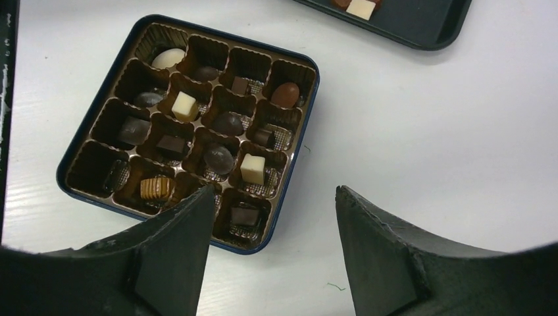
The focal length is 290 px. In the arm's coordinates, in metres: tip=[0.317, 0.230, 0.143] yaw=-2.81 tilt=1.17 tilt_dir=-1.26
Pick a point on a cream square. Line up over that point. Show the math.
Cream square: pixel (253, 166)
Where the gripper would land: (271, 208)
Gap right in the image ≈ -0.017 m
Gap up in the image ≈ 0.037 m
Image right, in the arm's axes = (cos(yaw), sin(yaw)) = (cos(-2.81), sin(-2.81)) = (-0.946, -0.326)
Image up, in the arm's axes = (-sin(yaw), cos(yaw)) = (0.326, -0.946)
Move = gap right × image right + gap up × image up = -0.017 × (-0.946, -0.326) + 0.037 × (0.326, -0.946) = (0.028, -0.029) m
Goal = tip + move = (0.317, 0.230) + (0.028, -0.029) = (0.345, 0.201) m
Length of the move = √(0.028² + (-0.029)²) = 0.040 m
Lined up to begin with (within 0.02 m)? 0.040 ≥ 0.02, so no
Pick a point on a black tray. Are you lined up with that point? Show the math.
Black tray: pixel (421, 23)
Where the gripper would land: (271, 208)
Gap right in the image ≈ 0.179 m
Gap up in the image ≈ 0.224 m
Image right, in the arm's axes = (cos(yaw), sin(yaw)) = (cos(-2.81), sin(-2.81)) = (-0.946, -0.326)
Image up, in the arm's axes = (-sin(yaw), cos(yaw)) = (0.326, -0.946)
Move = gap right × image right + gap up × image up = 0.179 × (-0.946, -0.326) + 0.224 × (0.326, -0.946) = (-0.096, -0.270) m
Goal = tip + move = (0.317, 0.230) + (-0.096, -0.270) = (0.221, -0.040) m
Length of the move = √((-0.096)² + (-0.270)²) = 0.287 m
Lined up (within 0.02 m)? 0.287 ≥ 0.02, so no
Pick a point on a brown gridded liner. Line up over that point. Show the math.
Brown gridded liner: pixel (111, 164)
Where the gripper would land: (271, 208)
Gap right in the image ≈ -0.151 m
Gap up in the image ≈ 0.043 m
Image right, in the arm's axes = (cos(yaw), sin(yaw)) = (cos(-2.81), sin(-2.81)) = (-0.946, -0.326)
Image up, in the arm's axes = (-sin(yaw), cos(yaw)) = (0.326, -0.946)
Move = gap right × image right + gap up × image up = -0.151 × (-0.946, -0.326) + 0.043 × (0.326, -0.946) = (0.157, 0.009) m
Goal = tip + move = (0.317, 0.230) + (0.157, 0.009) = (0.474, 0.239) m
Length of the move = √(0.157² + 0.009²) = 0.157 m
Lined up to begin with (within 0.02 m)? 0.157 ≥ 0.02, so no
